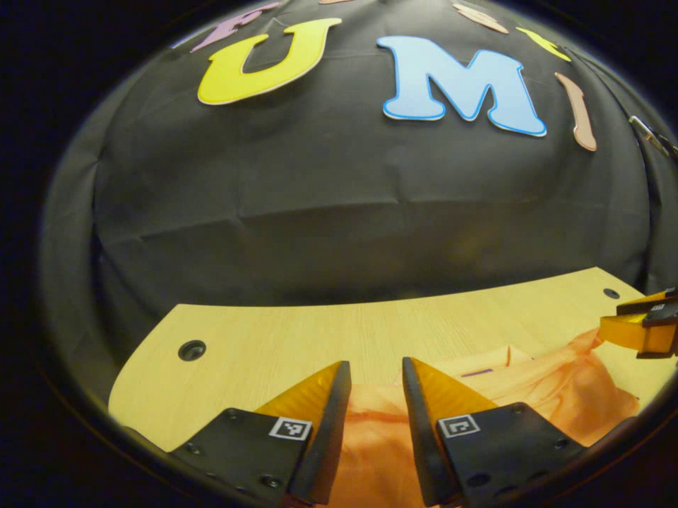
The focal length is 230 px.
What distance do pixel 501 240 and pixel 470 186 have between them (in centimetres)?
14.1

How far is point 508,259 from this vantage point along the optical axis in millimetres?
371

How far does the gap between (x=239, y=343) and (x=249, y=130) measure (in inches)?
16.17

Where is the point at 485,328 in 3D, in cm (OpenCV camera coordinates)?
(20.8, 12.4, 25.9)

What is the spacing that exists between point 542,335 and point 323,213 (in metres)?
0.419

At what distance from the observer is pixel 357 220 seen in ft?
1.241

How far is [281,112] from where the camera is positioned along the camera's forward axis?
326 millimetres

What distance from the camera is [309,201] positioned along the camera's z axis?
0.375 meters

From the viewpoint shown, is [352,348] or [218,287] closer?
[352,348]

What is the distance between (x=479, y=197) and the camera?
0.344 m

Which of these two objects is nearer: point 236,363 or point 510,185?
point 236,363

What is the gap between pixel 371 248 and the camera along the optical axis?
39.1 cm

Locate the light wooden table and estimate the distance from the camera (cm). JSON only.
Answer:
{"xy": [347, 331], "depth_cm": 30.9}

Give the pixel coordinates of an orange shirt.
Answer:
[544,395]

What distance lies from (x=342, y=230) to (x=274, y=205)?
0.131m

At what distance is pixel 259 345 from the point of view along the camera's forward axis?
11.59 inches

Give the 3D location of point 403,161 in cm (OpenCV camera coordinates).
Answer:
(10.4, -17.9, 34.3)

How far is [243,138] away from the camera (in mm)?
344
